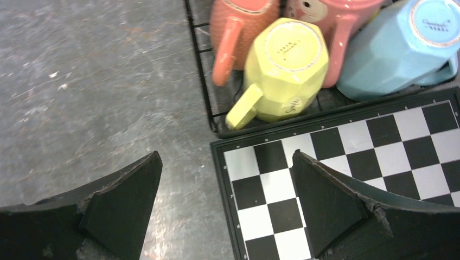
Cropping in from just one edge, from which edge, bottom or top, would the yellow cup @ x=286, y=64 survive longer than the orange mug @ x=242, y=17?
top
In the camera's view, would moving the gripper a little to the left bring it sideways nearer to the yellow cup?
no
